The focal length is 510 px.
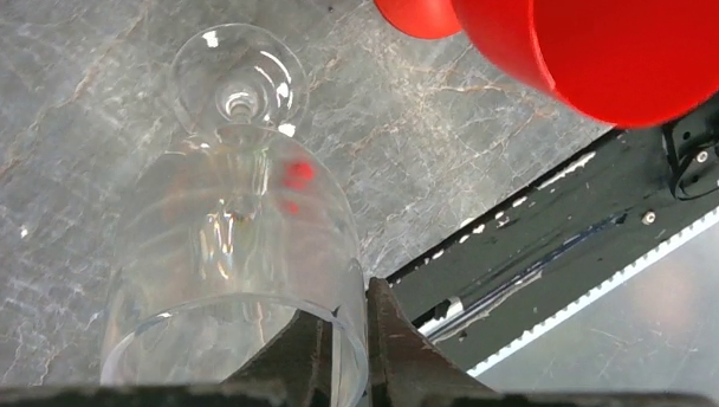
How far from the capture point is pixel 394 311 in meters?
0.114

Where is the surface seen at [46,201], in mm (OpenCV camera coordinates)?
(-167, -1, 273)

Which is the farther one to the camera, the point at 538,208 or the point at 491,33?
the point at 538,208

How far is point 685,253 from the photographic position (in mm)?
414

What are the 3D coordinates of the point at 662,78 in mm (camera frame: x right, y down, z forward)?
(90, -37, 151)

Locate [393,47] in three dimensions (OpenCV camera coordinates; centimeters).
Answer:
(1.9, -8.6, 28.6)

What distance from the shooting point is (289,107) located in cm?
28.4

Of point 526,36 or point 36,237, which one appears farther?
point 36,237

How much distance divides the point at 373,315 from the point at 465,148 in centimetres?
22.9

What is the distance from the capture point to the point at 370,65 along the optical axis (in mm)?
287

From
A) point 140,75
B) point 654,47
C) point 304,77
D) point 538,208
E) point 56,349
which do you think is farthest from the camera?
point 538,208

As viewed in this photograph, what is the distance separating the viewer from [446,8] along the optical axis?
11.07 inches

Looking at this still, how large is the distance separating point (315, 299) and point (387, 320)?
0.019m

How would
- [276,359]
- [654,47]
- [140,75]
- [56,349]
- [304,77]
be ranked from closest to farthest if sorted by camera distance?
[276,359]
[654,47]
[140,75]
[304,77]
[56,349]

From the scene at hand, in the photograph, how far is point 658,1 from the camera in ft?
0.527

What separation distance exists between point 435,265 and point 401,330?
0.257 metres

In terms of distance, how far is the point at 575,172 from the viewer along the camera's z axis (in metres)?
0.351

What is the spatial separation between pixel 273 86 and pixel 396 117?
0.241 ft

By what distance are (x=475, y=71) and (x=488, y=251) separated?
12.7 centimetres

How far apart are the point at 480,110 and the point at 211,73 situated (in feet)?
0.520

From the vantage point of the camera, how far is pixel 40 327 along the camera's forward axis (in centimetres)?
30.1

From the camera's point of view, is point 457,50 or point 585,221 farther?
point 585,221

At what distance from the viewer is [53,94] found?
0.253 meters
